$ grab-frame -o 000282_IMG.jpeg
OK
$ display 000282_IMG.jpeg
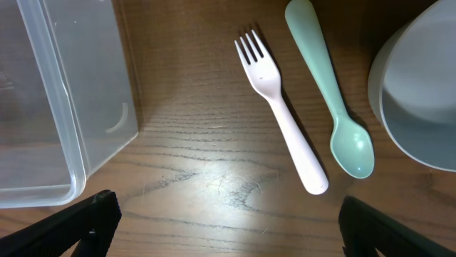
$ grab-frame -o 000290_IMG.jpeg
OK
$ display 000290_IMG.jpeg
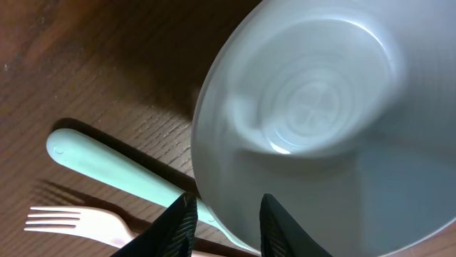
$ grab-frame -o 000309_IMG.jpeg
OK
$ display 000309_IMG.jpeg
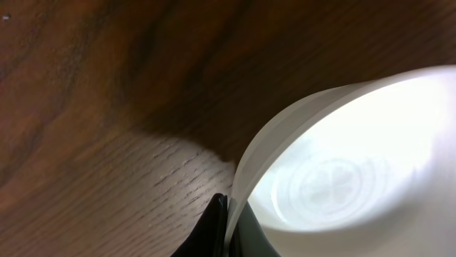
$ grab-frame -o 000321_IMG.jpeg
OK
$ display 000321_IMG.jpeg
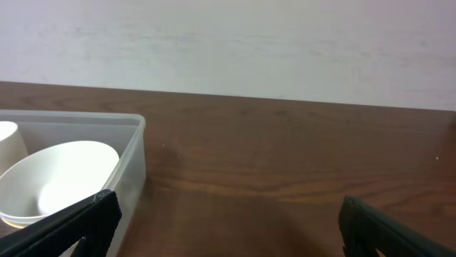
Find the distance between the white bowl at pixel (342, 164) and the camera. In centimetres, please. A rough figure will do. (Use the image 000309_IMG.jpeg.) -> 11
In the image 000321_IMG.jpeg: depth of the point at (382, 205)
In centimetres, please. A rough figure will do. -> 32
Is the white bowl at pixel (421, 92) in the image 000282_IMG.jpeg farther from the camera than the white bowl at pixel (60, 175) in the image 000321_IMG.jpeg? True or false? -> False
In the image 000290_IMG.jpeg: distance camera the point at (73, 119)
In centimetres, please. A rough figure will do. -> 12
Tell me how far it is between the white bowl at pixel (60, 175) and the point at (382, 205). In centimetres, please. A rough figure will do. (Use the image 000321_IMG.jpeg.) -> 42
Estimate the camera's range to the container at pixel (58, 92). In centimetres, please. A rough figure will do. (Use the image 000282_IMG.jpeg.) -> 13
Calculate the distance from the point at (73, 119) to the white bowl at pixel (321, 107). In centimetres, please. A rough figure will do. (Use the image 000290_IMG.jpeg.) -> 13
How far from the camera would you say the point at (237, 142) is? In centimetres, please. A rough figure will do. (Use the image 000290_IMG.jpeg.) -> 12
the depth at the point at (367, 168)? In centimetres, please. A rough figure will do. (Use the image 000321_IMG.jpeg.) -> 38
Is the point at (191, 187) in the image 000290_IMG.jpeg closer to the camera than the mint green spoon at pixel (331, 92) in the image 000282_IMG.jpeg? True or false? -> True
